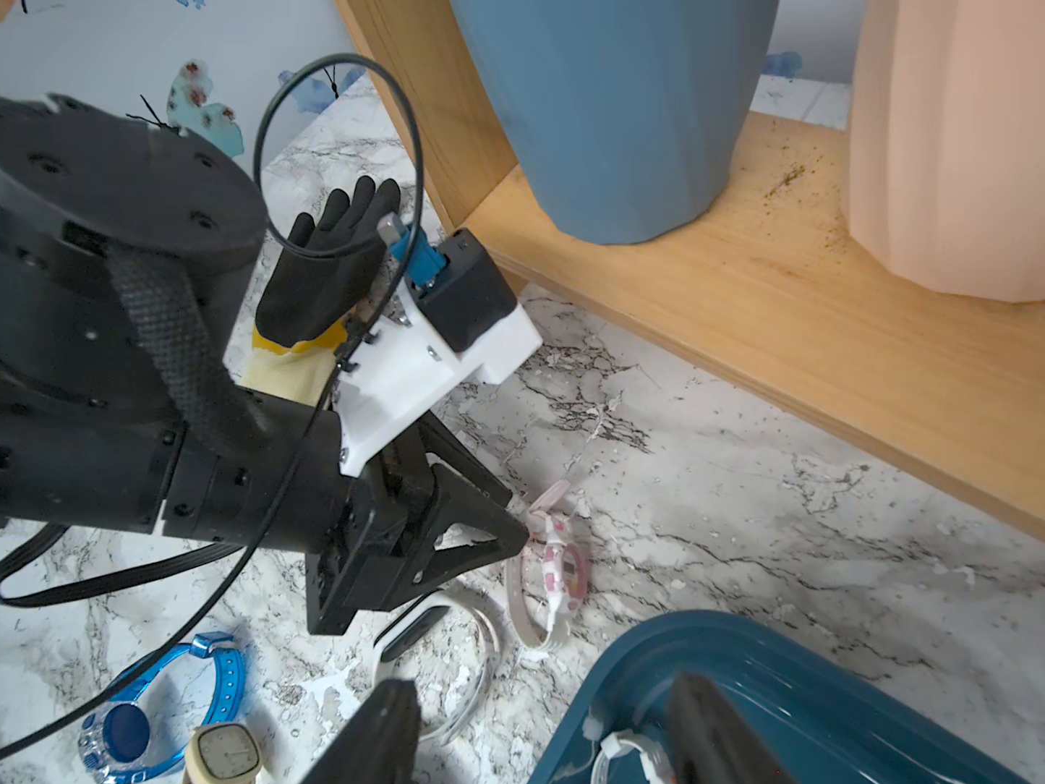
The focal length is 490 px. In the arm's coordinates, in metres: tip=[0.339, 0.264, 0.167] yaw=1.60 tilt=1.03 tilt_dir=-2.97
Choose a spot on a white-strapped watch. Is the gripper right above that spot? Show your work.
White-strapped watch: pixel (610, 749)
Going straight down, the gripper lands at: (593, 728)
Gap right in the picture ≈ 0.004 m
Gap up in the picture ≈ -0.006 m
Picture right, in the arm's axes = (cos(yaw), sin(yaw)) = (cos(1.60), sin(1.60)) = (-0.029, 1.000)
Picture up, in the arm's axes = (-sin(yaw), cos(yaw)) = (-1.000, -0.029)
Move = gap right × picture right + gap up × picture up = 0.004 × (-0.029, 1.000) + (-0.006) × (-1.000, -0.029) = (0.006, 0.004) m
Target = tip + move = (0.339, 0.264) + (0.006, 0.004) = (0.345, 0.268) m
Distance to move = √(0.006² + 0.004²) = 0.007 m
Lined up (within 0.02 m)? 0.007 < 0.02, so yes
